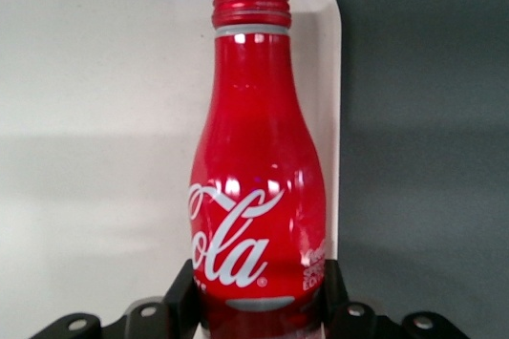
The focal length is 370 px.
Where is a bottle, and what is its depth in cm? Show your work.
Location: (258, 186)
Opposite edges: (192, 173), (320, 173)
Span in the image = 320 - 192 = 128 px
True span: about 4.3 cm
Depth = focal length * true span / span in the image = 370 * 4.3 / 128 = 12.4 cm
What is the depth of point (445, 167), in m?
0.18
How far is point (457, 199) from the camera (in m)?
0.19
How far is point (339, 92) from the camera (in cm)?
17.7
